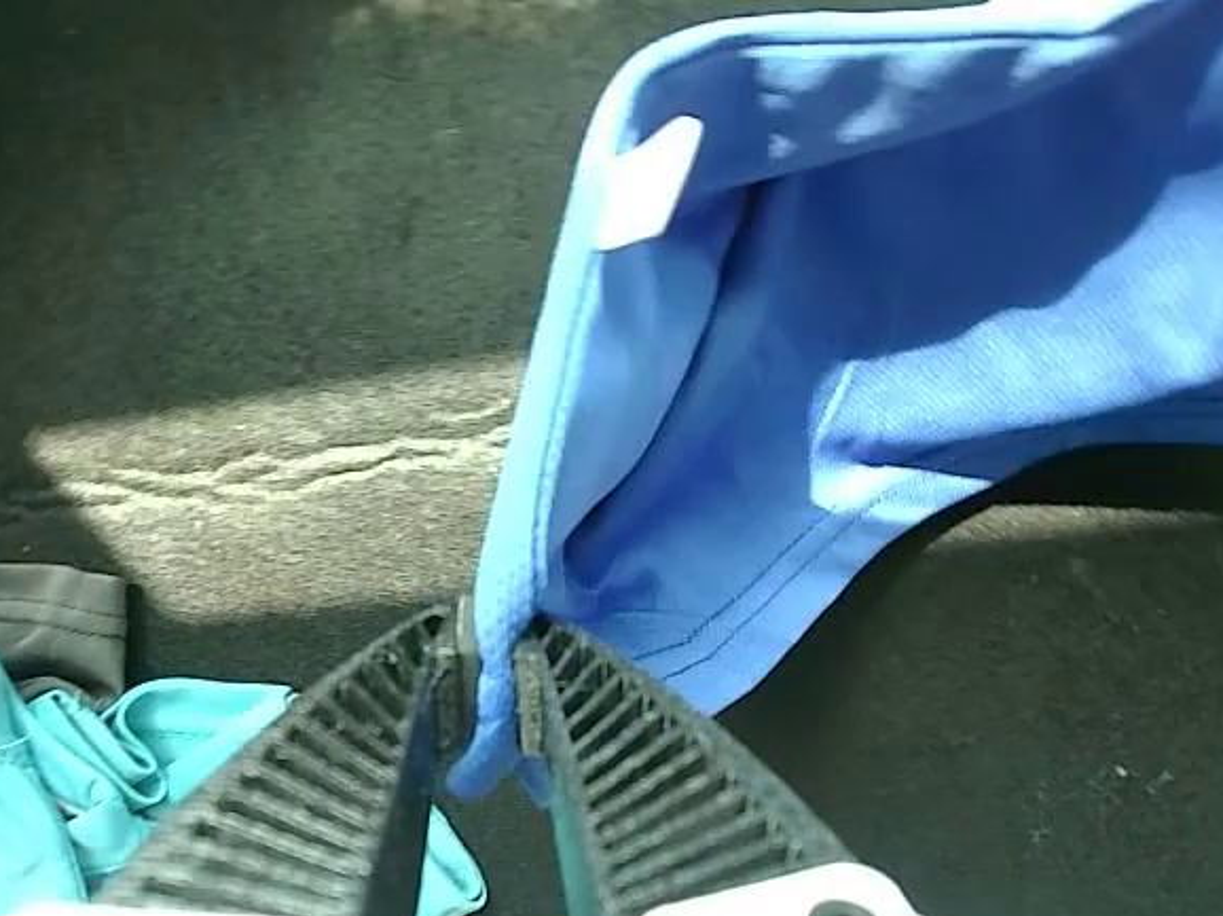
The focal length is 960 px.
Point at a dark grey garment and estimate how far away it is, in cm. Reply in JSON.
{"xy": [28, 601], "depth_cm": 28.9}
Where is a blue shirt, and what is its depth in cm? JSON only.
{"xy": [874, 358], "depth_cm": 21.5}
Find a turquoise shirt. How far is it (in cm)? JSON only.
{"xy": [7, 773], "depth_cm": 26.6}
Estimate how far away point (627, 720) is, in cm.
11.1
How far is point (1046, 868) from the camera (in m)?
0.28
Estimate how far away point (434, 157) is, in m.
0.28
